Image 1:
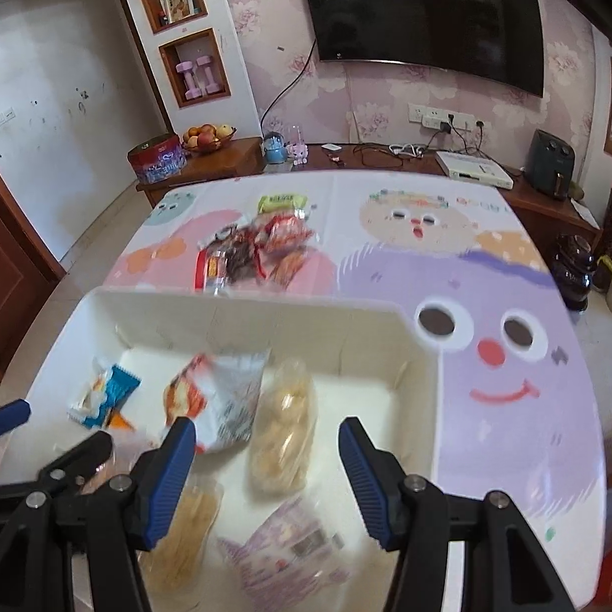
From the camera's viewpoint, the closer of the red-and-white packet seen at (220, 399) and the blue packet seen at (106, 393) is the red-and-white packet.
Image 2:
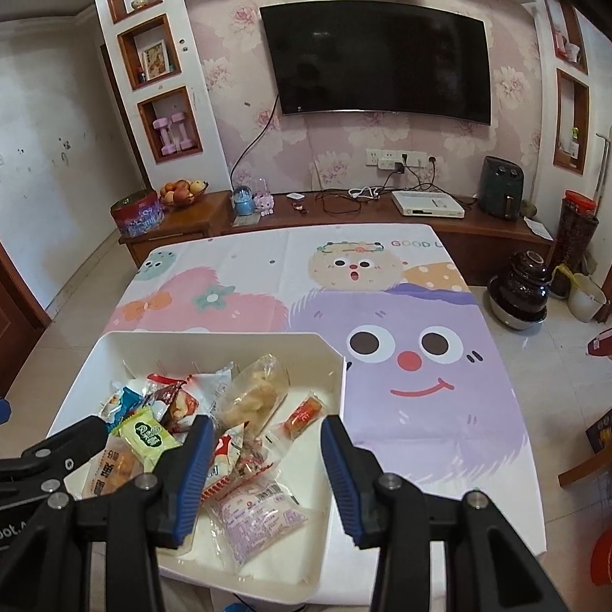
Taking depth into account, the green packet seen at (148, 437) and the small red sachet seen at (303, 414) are 16.3 centimeters apart.
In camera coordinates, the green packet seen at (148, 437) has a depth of 26.0 centimeters.
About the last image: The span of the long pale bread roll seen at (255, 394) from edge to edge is 5.6 centimeters.
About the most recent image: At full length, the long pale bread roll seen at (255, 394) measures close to 8.5 centimeters.
